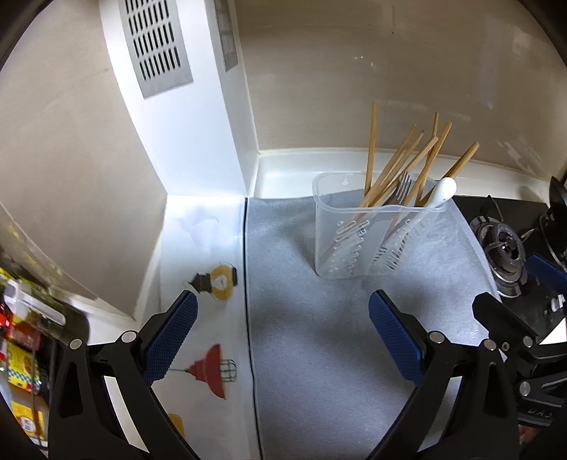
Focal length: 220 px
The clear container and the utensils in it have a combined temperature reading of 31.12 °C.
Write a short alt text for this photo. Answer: A clear plastic container of chopsticks and other utensils stands on a grey mat, with black gripper parts in the foreground.
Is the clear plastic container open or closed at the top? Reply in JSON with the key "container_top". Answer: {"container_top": "open"}
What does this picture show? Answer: It shows a view from a gripper's camera of a kitchen-like surface, where a clear container holding wooden sticks, a fork and a white spoon sits on a grey mat next to a black stove burner.
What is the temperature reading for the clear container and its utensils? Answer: The temperature reading is 31.12 °C.
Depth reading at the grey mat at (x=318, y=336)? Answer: approx. 26.2 centimetres
